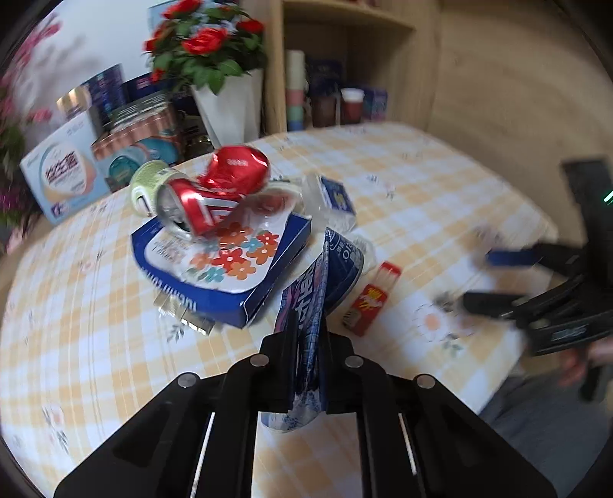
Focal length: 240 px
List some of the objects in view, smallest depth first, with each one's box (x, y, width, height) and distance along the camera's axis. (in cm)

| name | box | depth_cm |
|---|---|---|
| crushed red can | [156, 146, 114, 94] | 15.0 |
| blue cardboard box | [132, 214, 179, 114] | 15.4 |
| red flower plant | [211, 248, 36, 24] | 17.7 |
| clear plastic container | [302, 174, 54, 61] | 24.6 |
| white flower pot | [191, 69, 72, 79] | 43.6 |
| red cup | [341, 88, 23, 36] | 55.1 |

